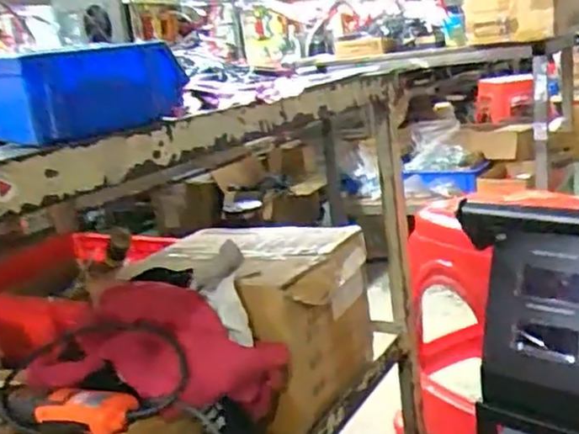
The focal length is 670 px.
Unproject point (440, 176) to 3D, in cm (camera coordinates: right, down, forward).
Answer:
(51.1, -13.8, 225.8)

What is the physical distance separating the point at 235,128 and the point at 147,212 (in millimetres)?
2223

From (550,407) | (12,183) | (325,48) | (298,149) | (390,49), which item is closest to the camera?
(12,183)

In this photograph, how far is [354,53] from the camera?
2229 mm

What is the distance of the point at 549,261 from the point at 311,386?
32.0cm

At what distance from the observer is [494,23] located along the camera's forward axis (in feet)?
6.44

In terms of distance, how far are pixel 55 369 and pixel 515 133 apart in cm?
184.0

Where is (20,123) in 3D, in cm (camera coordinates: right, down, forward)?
(-22.4, -7.8, 57.4)

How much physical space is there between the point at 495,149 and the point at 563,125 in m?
0.48

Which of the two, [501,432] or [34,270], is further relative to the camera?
[34,270]

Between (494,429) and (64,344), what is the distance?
0.50m

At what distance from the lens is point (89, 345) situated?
779 mm

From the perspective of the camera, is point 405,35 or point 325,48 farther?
point 325,48

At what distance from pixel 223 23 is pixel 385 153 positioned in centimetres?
134.2

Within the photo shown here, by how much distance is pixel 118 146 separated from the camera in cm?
51.9

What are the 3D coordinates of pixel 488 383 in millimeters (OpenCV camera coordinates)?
(220, 184, 736)

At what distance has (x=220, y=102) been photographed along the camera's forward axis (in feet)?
2.27

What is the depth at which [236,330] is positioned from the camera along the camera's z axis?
0.74m

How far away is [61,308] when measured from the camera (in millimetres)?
1022

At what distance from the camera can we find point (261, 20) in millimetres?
2713

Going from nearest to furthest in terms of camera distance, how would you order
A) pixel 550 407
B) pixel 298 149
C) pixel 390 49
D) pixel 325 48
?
pixel 550 407, pixel 390 49, pixel 325 48, pixel 298 149

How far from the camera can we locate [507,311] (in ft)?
2.37
